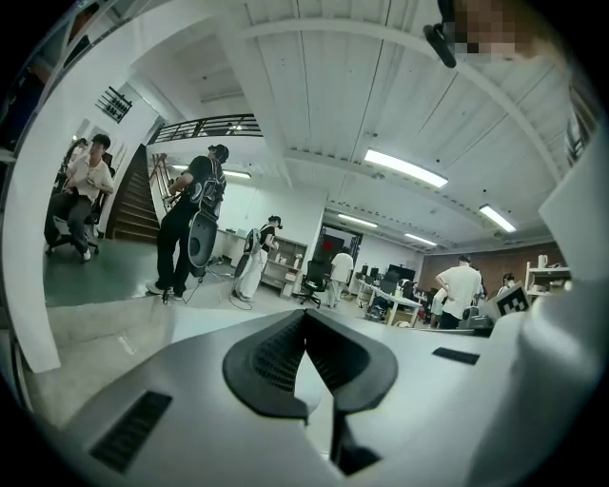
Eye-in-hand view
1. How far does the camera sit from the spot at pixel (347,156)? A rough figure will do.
About 7 feet.
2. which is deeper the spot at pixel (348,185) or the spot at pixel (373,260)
The spot at pixel (373,260).
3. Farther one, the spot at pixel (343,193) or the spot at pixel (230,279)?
The spot at pixel (343,193).
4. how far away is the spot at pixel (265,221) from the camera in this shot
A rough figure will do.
About 12 feet.
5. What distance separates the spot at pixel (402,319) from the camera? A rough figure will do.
About 7 feet.
